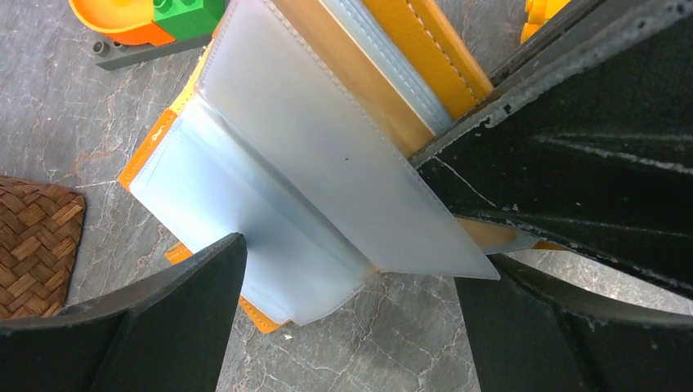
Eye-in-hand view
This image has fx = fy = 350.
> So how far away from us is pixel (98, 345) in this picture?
~6.2 centimetres
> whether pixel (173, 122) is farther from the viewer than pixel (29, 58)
No
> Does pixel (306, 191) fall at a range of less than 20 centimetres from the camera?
Yes
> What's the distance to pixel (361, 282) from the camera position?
~14.1 centimetres
